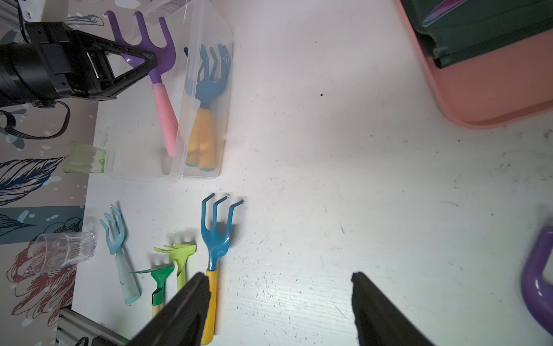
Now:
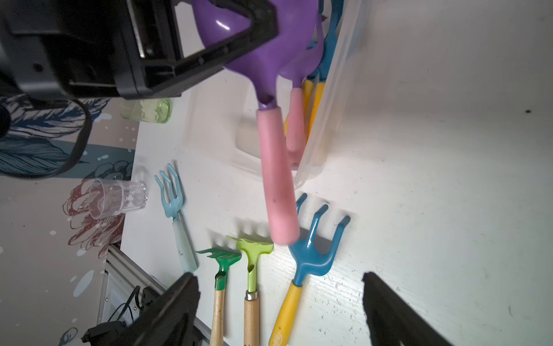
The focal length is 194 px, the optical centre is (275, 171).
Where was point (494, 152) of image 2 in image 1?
[312, 125]
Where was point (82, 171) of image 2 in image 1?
[29, 235]
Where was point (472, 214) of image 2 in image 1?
[310, 170]
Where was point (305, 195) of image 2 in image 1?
[213, 194]
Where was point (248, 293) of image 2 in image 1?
hidden
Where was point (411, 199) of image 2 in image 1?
[276, 172]
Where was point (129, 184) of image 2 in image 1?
[78, 235]
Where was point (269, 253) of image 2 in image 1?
[193, 254]
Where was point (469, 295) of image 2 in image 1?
[321, 229]
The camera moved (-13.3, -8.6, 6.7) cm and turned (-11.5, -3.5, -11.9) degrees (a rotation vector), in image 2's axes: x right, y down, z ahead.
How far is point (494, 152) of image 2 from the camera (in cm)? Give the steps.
Same point in image 1: (312, 125)
Lens distortion: small
Without the rotation = (312, 125) rotated by (11.5, 3.5, 11.9) degrees = (341, 91)
Disparity in x = 341 − 494 = -153 px
Pixels from centre = 341 − 275 = 66 px
Depth = (focal length × move right − pixels from centre × move ahead) ÷ disparity = (194 × (-13.3) − 66 × 6.7) ÷ (-153) = (-2580.2 − 442.2) ÷ (-153) = -3022.4 ÷ (-153) = 19.8 cm
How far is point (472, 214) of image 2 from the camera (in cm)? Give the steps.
Same point in image 1: (310, 170)
Lens distortion: small
Without the rotation = (310, 170) rotated by (11.5, 3.5, 11.9) degrees = (327, 139)
Disparity in x = 327 − 472 = -145 px
Pixels from centre = 327 − 275 = 52 px
Depth = (focal length × move right − pixels from centre × move ahead) ÷ disparity = (194 × (-13.3) − 52 × 6.7) ÷ (-145) = (-2580.2 − 348.4) ÷ (-145) = -2928.6 ÷ (-145) = 20.2 cm
